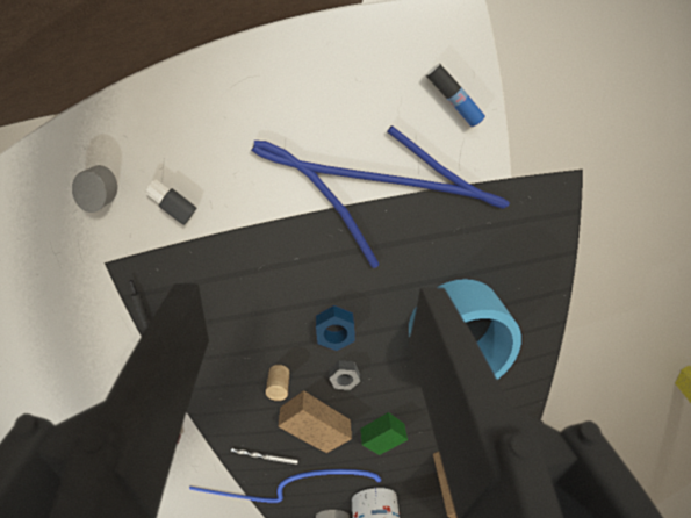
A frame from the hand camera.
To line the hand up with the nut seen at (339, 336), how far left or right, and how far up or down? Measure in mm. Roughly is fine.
right: 23 mm and down: 153 mm
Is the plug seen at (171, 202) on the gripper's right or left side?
left
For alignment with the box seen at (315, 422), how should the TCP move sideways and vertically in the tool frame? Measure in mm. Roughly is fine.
right: 1 mm and down: 246 mm
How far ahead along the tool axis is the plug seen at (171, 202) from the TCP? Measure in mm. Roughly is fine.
roughly 173 mm
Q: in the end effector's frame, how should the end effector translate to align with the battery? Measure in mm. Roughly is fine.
right: 98 mm and up: 52 mm
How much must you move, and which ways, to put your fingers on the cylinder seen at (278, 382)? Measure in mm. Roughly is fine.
left: 33 mm, down: 194 mm and forward: 151 mm
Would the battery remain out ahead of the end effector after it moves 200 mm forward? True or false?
false
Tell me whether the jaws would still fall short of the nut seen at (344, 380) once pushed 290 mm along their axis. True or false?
false
